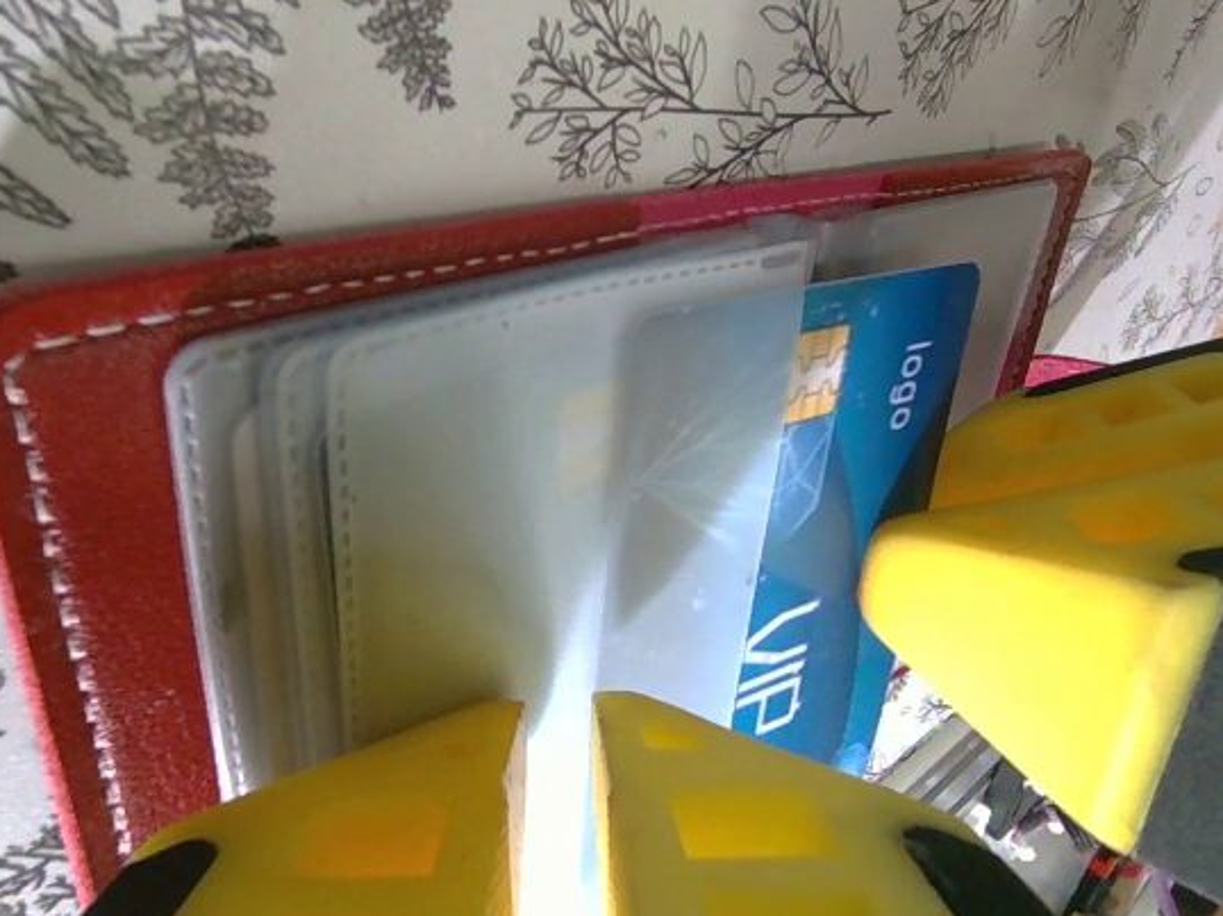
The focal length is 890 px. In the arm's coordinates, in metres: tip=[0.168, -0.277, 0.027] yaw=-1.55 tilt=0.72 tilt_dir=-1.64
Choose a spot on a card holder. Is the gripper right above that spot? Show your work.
Card holder: at (82, 508)
Spot straight below the gripper: (532, 715)
Gap right in the image ≈ -0.035 m
Gap up in the image ≈ 0.041 m
Image right, in the arm's axes = (cos(yaw), sin(yaw)) = (cos(-1.55), sin(-1.55)) = (0.021, -1.000)
Image up, in the arm's axes = (-sin(yaw), cos(yaw)) = (1.000, 0.021)
Move = gap right × image right + gap up × image up = -0.035 × (0.021, -1.000) + 0.041 × (1.000, 0.021) = (0.040, 0.036) m
Target = tip + move = (0.168, -0.277) + (0.040, 0.036) = (0.208, -0.241) m
Distance to move = √(0.040² + 0.036²) = 0.054 m
Lined up (within 0.02 m)? 0.054 ≥ 0.02, so no
